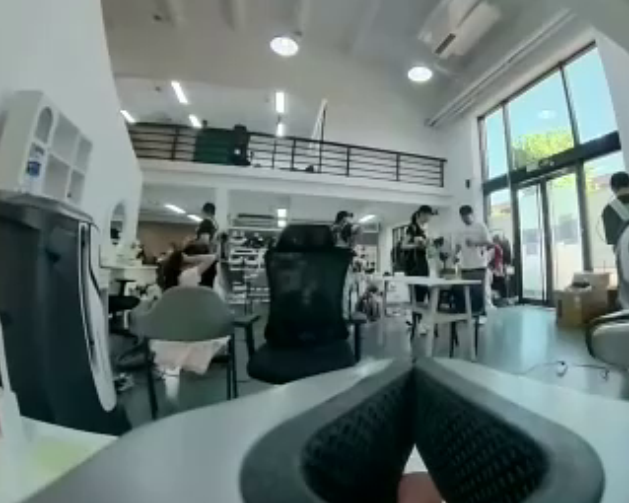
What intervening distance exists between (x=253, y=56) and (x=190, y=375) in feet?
19.66

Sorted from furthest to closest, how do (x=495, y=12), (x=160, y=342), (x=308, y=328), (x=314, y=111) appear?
(x=314, y=111)
(x=495, y=12)
(x=308, y=328)
(x=160, y=342)

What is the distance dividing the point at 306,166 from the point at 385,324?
3814 millimetres

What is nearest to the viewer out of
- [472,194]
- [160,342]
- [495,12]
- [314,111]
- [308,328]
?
[160,342]

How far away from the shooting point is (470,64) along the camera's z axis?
4806 millimetres

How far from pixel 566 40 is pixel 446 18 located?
6.565 feet

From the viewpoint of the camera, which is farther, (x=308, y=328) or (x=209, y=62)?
(x=209, y=62)

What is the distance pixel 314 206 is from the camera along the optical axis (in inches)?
254.93

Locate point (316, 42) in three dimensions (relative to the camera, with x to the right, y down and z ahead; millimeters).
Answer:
(-219, -4490, 5686)

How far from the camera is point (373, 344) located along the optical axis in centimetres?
315.8

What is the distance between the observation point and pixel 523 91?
417.8 centimetres

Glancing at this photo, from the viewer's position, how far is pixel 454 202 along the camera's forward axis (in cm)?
605.9

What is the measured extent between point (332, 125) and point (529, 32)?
432.1 cm

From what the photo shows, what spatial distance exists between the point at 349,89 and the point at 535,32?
13.071 feet

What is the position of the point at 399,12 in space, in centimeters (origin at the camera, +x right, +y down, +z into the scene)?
(131.0, -453.6, 443.9)

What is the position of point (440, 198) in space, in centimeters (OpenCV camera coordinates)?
(281.0, -119.4, 622.0)

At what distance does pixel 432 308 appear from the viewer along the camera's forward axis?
2293 mm

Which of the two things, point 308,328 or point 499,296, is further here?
point 499,296

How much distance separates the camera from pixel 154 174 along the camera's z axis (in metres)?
5.69

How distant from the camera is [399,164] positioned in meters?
6.20

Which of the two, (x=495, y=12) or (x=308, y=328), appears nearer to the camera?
(x=308, y=328)

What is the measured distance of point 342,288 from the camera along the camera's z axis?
5.876 ft

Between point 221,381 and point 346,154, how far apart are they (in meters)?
5.17
